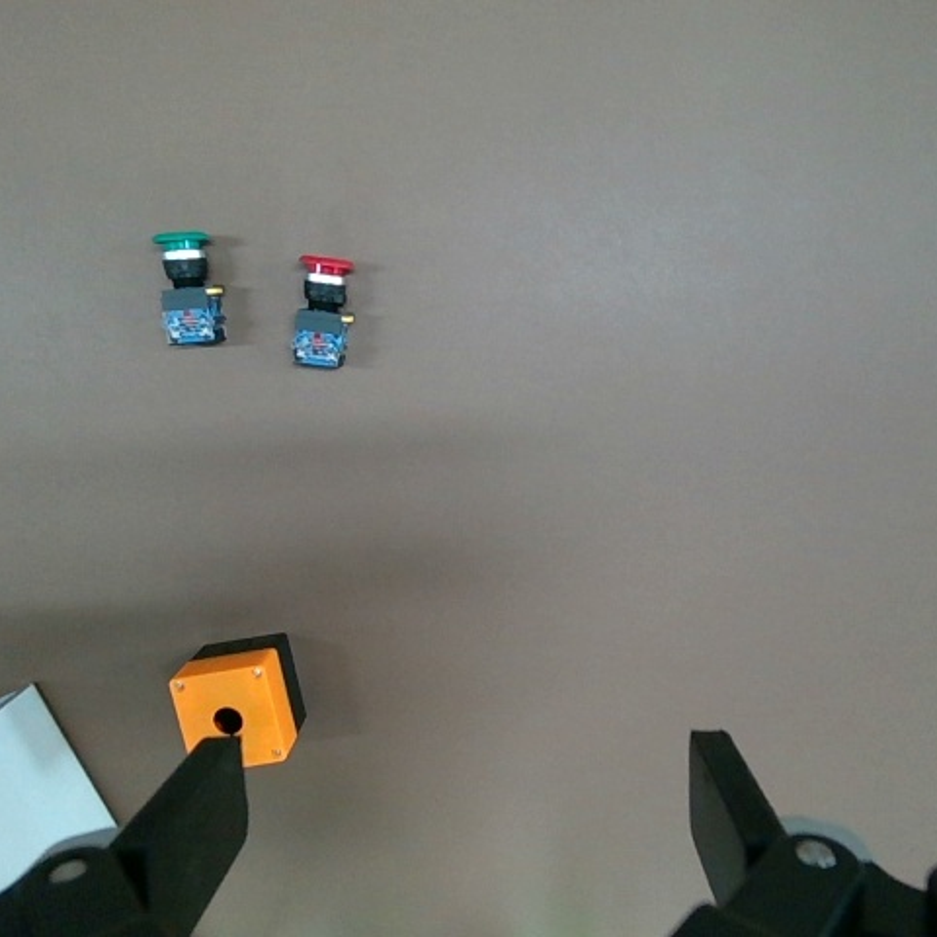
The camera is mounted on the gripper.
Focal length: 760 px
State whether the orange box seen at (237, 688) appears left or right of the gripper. That's left.
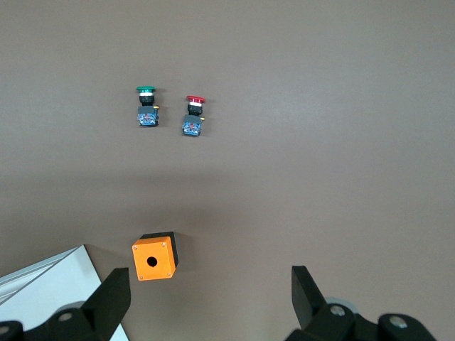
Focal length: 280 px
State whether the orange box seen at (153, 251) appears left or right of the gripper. That's left.
